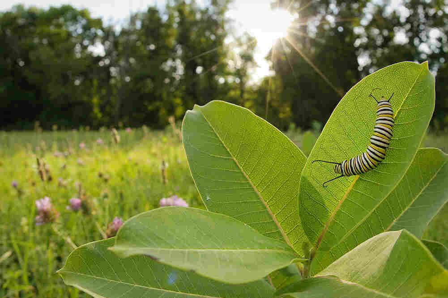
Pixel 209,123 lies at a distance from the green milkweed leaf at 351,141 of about 7.3 cm.
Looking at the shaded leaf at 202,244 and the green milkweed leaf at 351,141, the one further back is the green milkweed leaf.
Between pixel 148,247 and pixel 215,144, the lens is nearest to pixel 148,247.
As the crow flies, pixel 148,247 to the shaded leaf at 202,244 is 2.2 cm.
